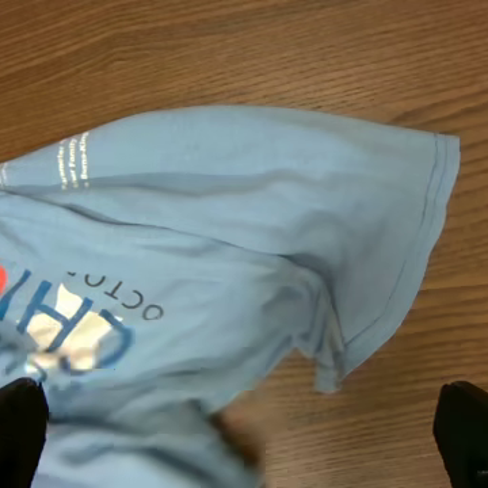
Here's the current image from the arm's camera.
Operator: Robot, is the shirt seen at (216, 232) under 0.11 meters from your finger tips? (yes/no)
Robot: no
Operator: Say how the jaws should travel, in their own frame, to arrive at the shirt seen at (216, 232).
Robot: 0.018 meters left, then 0.049 meters down, then 0.209 meters forward
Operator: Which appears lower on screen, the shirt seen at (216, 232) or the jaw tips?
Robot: the jaw tips
